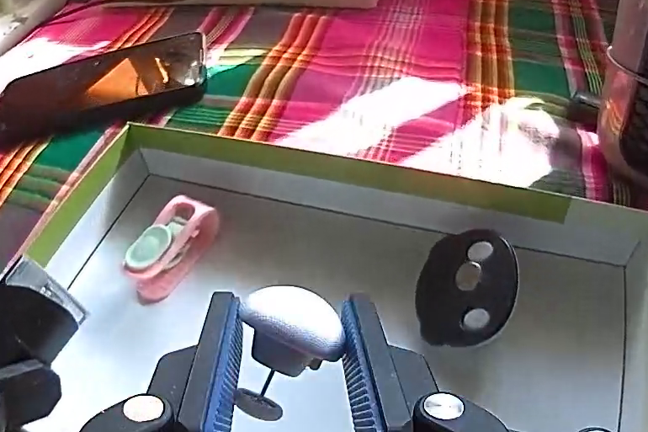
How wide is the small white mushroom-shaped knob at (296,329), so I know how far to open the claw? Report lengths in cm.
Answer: Around 1.9 centimeters
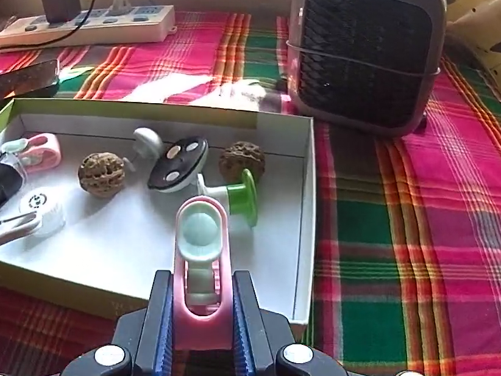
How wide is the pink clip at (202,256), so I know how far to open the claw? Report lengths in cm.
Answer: Around 1.8 centimeters
